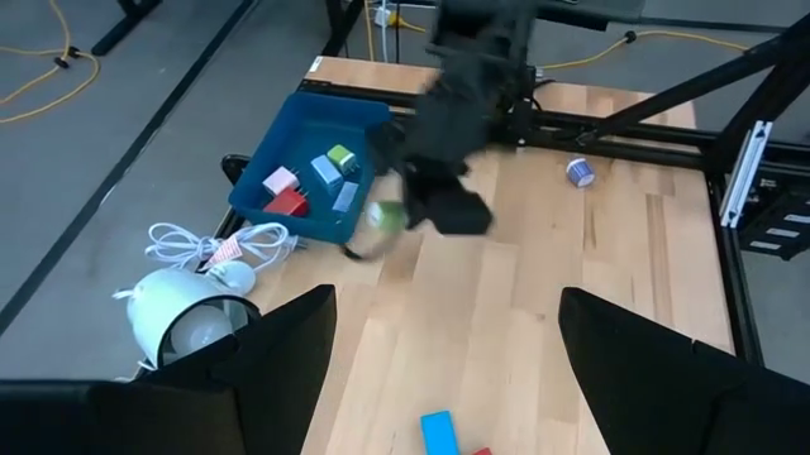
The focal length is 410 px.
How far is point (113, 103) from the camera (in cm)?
215.1
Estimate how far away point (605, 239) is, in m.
0.613
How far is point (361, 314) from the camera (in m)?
0.568
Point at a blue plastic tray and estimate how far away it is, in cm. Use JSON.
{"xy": [322, 120], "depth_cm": 76.0}
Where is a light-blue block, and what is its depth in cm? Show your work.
Position in the image: (437, 422)
Edges: (423, 437), (453, 432)
Size in pixels = √((453 − 423)² + (437 − 432)²) = 30 px
Physical size ≈ 3.5 cm
Distance = focal length × physical size ÷ size in pixels = 410 × 3.5 ÷ 30 = 47.8 cm
